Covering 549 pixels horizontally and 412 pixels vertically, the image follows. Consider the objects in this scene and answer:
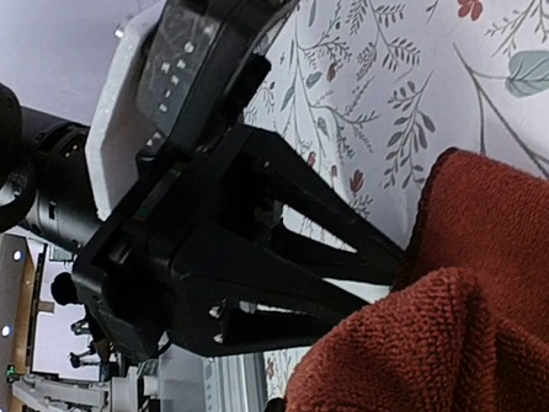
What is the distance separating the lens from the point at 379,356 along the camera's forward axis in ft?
0.252

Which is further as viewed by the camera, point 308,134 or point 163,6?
point 308,134

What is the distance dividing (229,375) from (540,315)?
1.006 feet

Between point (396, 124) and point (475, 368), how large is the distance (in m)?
0.128

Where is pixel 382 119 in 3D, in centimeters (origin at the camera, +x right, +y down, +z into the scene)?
(5.1, -4.1, 19.4)

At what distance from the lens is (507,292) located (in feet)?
0.357

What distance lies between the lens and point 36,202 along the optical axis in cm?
15.5

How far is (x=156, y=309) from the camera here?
0.137 metres

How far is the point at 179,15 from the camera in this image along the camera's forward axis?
83 millimetres

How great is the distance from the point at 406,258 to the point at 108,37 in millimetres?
468

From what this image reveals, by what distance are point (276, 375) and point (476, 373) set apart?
0.209 m

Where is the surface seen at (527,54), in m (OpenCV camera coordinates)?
(0.084, -0.051, 0.116)

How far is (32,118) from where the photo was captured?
0.554ft

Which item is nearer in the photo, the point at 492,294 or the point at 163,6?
the point at 163,6

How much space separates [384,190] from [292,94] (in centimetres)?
14.7

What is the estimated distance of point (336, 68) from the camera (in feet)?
0.801

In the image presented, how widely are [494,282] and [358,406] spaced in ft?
0.224

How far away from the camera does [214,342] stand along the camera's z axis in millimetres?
154

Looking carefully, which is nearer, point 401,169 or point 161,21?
point 161,21

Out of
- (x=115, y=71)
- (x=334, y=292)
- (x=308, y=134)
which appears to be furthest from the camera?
(x=308, y=134)

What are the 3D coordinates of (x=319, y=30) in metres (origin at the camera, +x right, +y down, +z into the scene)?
(0.031, -0.123, 0.276)

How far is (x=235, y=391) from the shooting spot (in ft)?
1.089

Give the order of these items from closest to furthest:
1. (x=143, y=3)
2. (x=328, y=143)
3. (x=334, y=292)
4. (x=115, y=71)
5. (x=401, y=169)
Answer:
(x=115, y=71) → (x=334, y=292) → (x=401, y=169) → (x=328, y=143) → (x=143, y=3)
